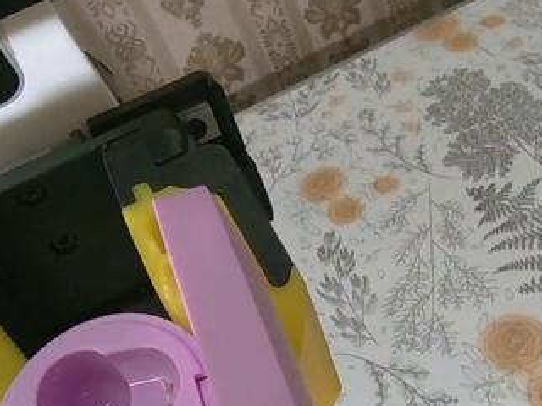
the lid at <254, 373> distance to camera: 7.4 cm
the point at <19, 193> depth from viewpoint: 14.9 cm
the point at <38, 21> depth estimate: 14.9 cm
